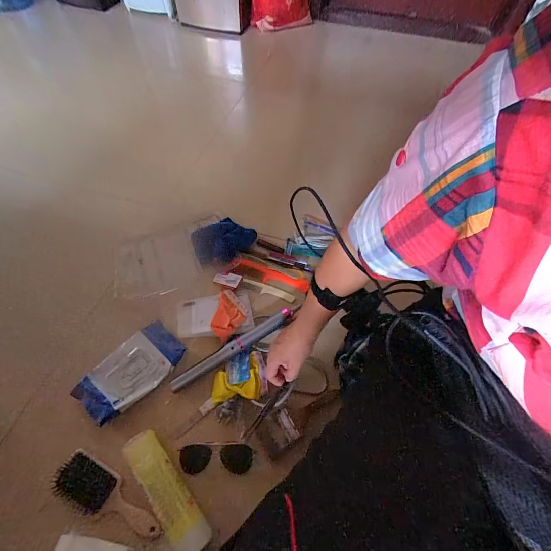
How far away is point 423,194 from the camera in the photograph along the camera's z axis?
0.212 meters

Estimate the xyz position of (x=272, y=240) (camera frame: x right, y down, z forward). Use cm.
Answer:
(-0.8, -9.9, 87.2)

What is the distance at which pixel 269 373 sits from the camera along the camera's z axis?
1.896 feet

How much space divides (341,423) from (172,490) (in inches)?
12.77

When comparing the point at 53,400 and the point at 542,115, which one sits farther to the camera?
the point at 53,400

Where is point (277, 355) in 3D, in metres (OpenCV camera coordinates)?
(0.004, 0.149, 0.570)

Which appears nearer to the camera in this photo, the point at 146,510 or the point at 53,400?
the point at 146,510

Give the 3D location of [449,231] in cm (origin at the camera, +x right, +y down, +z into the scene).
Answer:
(12.4, -3.1, 21.8)

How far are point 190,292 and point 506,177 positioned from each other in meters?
0.709

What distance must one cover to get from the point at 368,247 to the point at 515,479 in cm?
23.0

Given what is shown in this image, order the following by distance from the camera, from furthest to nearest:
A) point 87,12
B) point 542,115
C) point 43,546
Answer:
point 87,12 → point 43,546 → point 542,115

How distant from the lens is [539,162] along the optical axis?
0.491 ft

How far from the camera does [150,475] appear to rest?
0.530 metres

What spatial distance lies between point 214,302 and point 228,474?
363 mm

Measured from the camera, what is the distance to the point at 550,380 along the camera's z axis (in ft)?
0.576

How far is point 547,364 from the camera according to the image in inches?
6.86

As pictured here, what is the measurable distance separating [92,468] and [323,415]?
1.449ft

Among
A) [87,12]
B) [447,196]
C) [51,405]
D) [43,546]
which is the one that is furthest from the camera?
[87,12]

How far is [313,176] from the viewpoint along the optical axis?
1.032 meters

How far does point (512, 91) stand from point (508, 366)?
170 millimetres

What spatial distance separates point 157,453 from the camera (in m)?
0.554

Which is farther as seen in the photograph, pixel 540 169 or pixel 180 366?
pixel 180 366

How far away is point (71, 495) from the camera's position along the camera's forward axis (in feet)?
1.753
